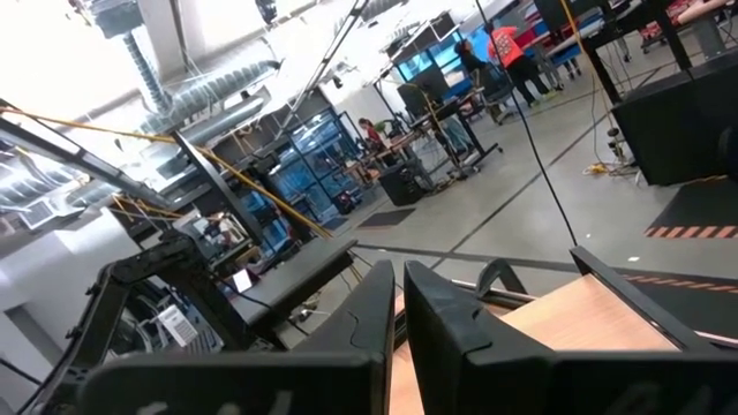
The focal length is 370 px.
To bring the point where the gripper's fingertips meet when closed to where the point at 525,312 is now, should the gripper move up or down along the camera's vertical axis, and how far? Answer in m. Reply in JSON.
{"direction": "down", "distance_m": 0.086}

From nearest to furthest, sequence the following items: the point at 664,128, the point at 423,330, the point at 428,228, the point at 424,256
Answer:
the point at 423,330 → the point at 664,128 → the point at 424,256 → the point at 428,228

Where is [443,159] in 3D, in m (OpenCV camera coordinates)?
(0.994, -0.634, 4.784)

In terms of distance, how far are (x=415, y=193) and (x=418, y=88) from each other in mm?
1269

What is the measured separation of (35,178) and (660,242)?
4.957 metres

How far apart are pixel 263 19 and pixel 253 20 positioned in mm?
212

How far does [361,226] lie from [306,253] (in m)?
3.876

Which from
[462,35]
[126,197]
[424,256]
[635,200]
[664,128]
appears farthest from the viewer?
[462,35]

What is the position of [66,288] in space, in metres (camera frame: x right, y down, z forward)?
(-3.438, 0.914, 4.256)

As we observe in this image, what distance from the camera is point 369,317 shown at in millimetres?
70

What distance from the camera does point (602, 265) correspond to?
0.342m

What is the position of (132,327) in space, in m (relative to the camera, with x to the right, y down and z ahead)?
(-2.462, 1.253, 3.912)

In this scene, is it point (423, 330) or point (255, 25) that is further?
point (255, 25)

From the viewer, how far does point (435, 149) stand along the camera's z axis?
479.9 centimetres

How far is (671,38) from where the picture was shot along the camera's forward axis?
220.5 cm

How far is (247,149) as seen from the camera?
5038 millimetres

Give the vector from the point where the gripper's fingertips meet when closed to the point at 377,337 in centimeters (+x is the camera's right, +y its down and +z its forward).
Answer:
(-0.8, 0.3, -4.5)

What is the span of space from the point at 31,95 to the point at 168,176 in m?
1.768

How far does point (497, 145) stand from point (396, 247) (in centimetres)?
201.1

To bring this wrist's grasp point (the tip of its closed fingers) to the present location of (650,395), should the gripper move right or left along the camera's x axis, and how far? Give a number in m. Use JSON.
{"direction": "right", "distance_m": 0.017}

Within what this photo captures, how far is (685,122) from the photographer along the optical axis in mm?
1827

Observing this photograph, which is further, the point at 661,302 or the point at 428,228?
the point at 428,228

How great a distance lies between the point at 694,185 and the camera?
2.000 m

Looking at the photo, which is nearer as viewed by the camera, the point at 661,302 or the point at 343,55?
the point at 661,302

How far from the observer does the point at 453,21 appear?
481.3 cm

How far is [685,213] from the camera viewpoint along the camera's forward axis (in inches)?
72.73

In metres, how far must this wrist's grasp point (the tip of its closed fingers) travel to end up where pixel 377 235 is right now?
4.356
